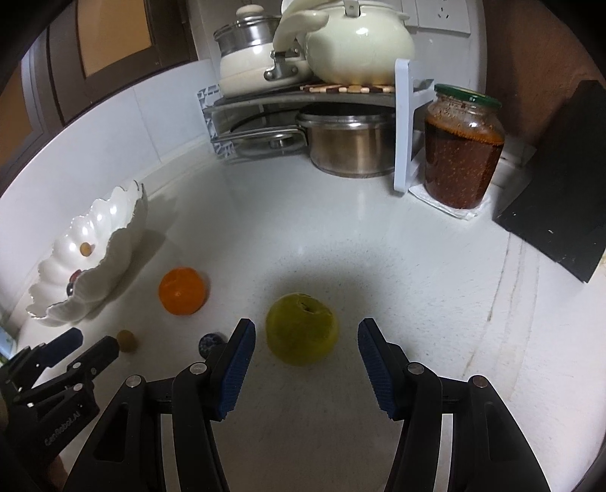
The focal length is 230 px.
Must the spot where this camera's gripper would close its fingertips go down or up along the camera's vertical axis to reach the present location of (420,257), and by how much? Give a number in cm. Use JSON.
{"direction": "up", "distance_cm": 3.9}

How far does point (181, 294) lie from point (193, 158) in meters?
0.402

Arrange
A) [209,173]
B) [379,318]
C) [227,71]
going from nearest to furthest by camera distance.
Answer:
1. [379,318]
2. [227,71]
3. [209,173]

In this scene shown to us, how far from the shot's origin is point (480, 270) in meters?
0.180

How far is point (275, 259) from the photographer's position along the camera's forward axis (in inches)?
8.89

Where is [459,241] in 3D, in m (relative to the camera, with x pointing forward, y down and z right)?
(0.208, -0.020, 0.162)

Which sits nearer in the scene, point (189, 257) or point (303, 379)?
point (303, 379)

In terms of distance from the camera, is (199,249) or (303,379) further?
(199,249)

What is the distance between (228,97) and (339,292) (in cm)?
37.0

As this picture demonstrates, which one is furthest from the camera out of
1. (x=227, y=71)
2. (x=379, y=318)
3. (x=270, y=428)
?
(x=227, y=71)

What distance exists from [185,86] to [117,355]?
510mm

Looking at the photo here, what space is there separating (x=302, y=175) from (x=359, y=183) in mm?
89

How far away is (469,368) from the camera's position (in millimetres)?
125

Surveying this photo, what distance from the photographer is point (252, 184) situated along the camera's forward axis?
1.126 ft

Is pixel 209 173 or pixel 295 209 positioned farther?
pixel 209 173

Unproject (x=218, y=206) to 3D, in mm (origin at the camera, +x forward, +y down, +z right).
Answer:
(314, -77, -126)

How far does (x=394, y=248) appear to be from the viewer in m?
0.214

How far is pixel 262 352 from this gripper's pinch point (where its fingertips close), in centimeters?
5.7

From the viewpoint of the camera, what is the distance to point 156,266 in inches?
9.71

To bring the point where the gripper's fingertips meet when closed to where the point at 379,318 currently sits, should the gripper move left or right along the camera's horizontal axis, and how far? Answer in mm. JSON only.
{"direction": "right", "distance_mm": 55}

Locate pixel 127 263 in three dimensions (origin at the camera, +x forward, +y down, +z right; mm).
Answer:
(226, 4, -219)

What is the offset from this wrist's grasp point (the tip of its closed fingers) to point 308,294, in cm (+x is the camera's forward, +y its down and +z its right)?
(6.4, -0.8, 0.1)

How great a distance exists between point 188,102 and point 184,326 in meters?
0.468

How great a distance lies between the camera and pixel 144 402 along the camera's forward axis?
0.163ft

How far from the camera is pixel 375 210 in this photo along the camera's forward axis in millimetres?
258

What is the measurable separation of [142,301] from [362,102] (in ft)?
1.060

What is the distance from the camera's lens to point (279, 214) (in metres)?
0.276
